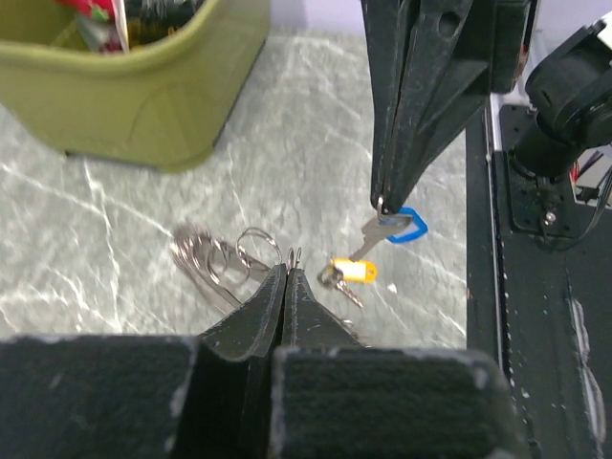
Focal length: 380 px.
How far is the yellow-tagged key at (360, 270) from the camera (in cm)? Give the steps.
Actual size ≈ 3.9 cm
Endpoints: (338, 268), (377, 272)
Size in the image = √((377 − 338)² + (272 − 268)²) = 39 px
Distance = focal length × actual size ÷ size in the image = 380 × 3.9 ÷ 39 = 38.0 cm
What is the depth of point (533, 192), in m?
0.416
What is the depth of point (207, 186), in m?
0.441
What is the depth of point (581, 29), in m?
0.328
